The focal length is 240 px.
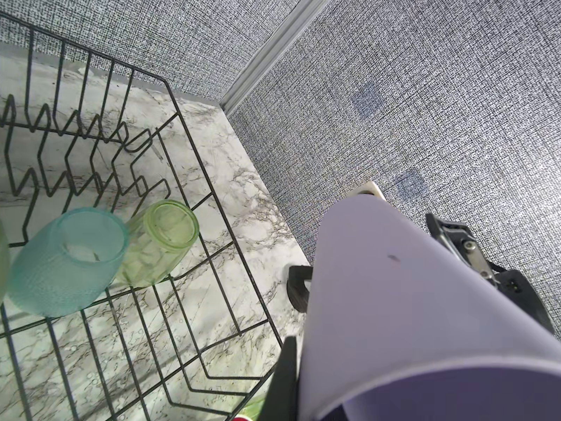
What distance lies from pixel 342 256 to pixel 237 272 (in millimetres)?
408

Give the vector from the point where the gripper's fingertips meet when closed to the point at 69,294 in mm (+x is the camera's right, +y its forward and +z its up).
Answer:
(-196, 134, -18)

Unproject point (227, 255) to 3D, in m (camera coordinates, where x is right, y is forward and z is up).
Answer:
(-0.104, 0.483, -0.086)

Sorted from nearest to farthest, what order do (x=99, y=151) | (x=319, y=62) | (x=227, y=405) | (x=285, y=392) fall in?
(x=285, y=392), (x=227, y=405), (x=99, y=151), (x=319, y=62)

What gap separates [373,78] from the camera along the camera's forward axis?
58.5 centimetres

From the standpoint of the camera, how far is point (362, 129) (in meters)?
0.618

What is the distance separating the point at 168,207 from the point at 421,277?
287 millimetres

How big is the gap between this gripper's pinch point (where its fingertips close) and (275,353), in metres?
0.413

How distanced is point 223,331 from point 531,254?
67.6 centimetres

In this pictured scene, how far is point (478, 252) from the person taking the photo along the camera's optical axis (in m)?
0.157

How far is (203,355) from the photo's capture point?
0.356 metres

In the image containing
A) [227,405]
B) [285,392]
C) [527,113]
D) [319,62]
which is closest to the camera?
[285,392]

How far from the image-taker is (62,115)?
1.255 ft

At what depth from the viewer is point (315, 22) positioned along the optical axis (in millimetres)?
632

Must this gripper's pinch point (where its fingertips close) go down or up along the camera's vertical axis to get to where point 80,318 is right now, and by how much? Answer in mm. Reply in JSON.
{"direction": "down", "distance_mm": 61}

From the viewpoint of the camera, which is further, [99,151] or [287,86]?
[287,86]

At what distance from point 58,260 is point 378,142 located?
628 mm

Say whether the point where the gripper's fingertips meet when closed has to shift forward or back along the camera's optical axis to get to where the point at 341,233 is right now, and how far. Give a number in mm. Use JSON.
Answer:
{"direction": "forward", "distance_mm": 28}

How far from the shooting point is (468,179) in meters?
0.522

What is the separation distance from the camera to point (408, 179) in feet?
1.916

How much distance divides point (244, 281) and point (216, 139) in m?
0.362

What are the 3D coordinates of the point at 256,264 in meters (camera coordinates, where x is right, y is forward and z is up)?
(-0.052, 0.529, -0.113)

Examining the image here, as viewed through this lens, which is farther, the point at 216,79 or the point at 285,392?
the point at 216,79

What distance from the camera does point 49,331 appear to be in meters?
0.253

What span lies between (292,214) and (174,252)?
51.2 centimetres

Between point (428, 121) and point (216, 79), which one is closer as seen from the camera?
point (428, 121)

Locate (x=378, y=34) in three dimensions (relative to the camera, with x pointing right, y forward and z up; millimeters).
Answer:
(240, 565, 399)
